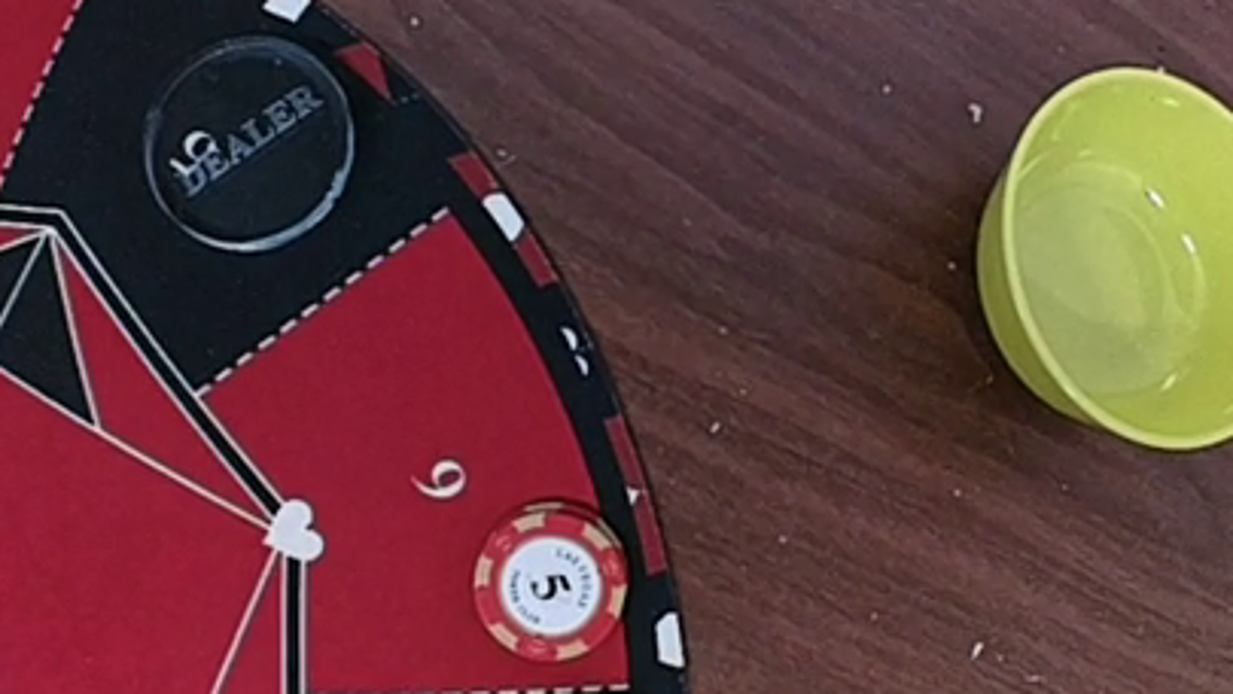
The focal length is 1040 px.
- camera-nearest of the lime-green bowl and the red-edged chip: the red-edged chip
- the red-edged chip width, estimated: 1.6 in
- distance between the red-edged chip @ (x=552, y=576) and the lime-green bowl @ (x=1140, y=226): 8.5 in
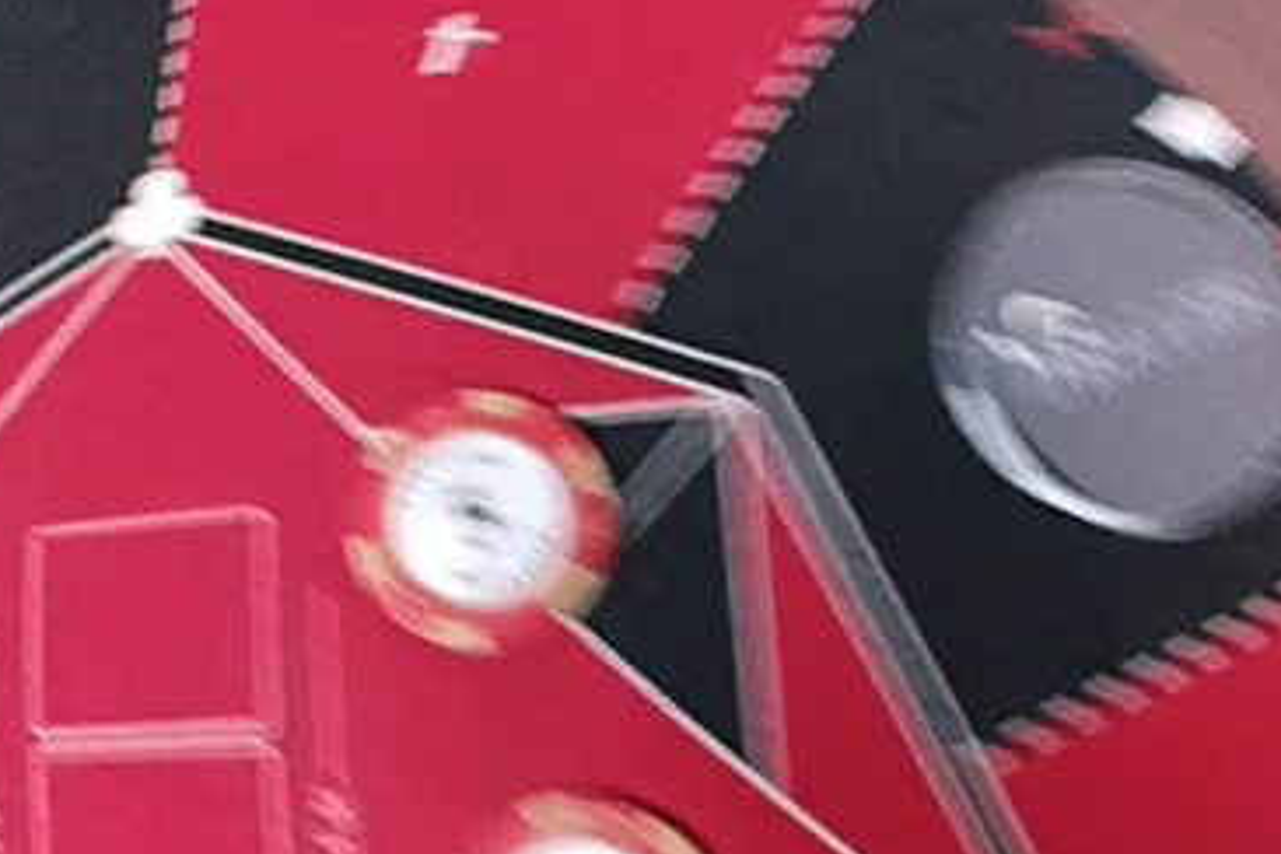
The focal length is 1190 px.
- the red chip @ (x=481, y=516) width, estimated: 1.6 in
